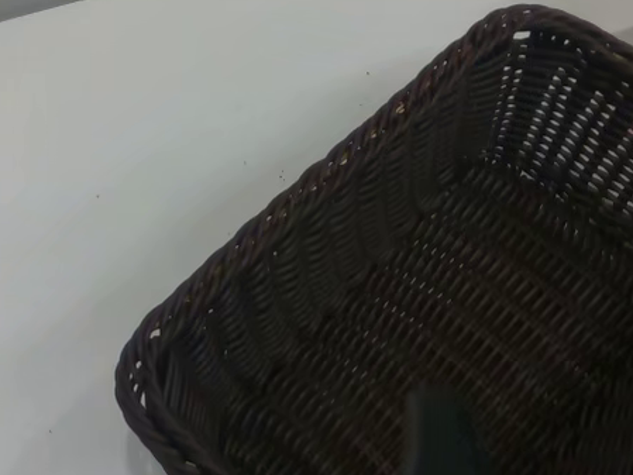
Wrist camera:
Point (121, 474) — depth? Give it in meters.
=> 0.426
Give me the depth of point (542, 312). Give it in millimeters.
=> 467
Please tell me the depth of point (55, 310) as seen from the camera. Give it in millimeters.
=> 473
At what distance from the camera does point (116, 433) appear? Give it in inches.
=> 17.2
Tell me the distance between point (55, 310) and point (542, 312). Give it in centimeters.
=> 26.4
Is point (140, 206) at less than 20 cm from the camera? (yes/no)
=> No.
